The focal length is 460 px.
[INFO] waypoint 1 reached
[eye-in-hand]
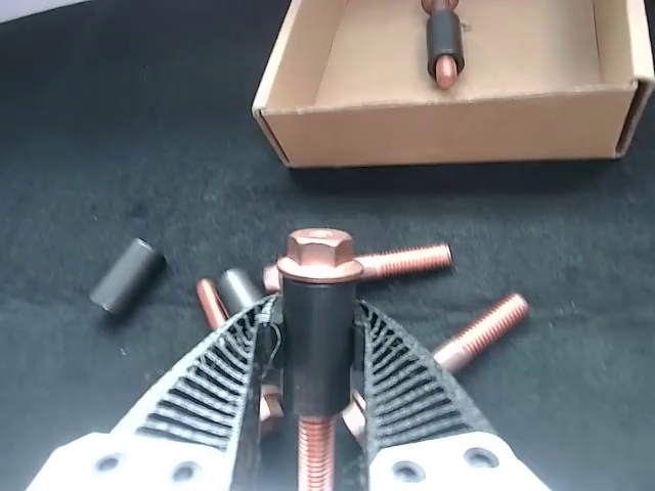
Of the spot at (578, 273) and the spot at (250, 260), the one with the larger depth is the spot at (250, 260).
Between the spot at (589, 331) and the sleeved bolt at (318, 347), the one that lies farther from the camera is the spot at (589, 331).
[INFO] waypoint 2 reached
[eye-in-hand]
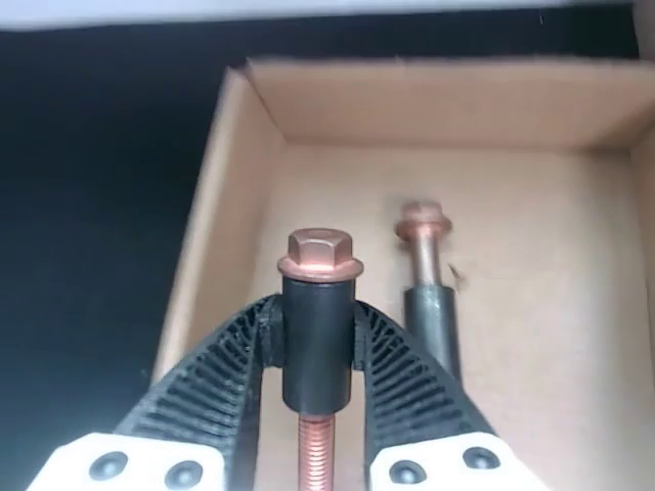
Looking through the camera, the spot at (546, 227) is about 18.0 cm away.
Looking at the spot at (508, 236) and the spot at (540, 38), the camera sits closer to the spot at (508, 236).
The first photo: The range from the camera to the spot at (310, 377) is 11.8 cm.
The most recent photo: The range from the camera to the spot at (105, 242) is 22.9 cm.
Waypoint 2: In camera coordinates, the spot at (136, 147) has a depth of 24.9 cm.
